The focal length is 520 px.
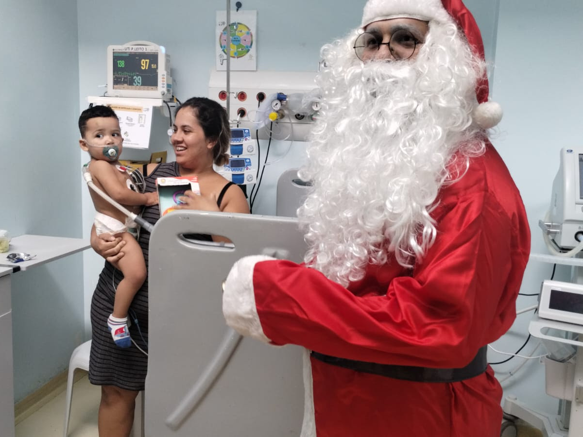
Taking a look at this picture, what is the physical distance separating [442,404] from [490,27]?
2257mm

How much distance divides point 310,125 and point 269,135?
0.25 meters

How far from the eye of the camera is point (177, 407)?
1.41 m

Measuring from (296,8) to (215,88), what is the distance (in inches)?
24.5

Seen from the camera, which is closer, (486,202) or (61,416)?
(486,202)

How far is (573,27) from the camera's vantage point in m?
2.42

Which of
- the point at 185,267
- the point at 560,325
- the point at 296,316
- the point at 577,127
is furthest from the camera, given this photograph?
the point at 577,127

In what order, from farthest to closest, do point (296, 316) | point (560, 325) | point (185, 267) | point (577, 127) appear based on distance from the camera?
point (577, 127) > point (560, 325) > point (185, 267) > point (296, 316)

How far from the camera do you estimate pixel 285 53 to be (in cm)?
290

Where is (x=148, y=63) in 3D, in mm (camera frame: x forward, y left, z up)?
(2743, 750, 814)

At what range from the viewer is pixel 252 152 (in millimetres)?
2791

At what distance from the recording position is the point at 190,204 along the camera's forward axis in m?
1.69

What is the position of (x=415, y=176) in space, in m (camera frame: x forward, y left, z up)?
(1.00, -0.24, 0.08)

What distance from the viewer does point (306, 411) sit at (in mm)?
1215

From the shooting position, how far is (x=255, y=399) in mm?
1349

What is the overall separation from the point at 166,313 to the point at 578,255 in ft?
6.07

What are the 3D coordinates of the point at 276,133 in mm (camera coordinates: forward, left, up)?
(2850, 81, 463)

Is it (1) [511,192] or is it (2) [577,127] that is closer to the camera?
(1) [511,192]

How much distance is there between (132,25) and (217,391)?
2397 mm

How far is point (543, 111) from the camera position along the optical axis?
97.9 inches

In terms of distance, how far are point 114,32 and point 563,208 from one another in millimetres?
2561

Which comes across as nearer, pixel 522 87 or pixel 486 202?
pixel 486 202

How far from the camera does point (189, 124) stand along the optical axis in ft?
6.25
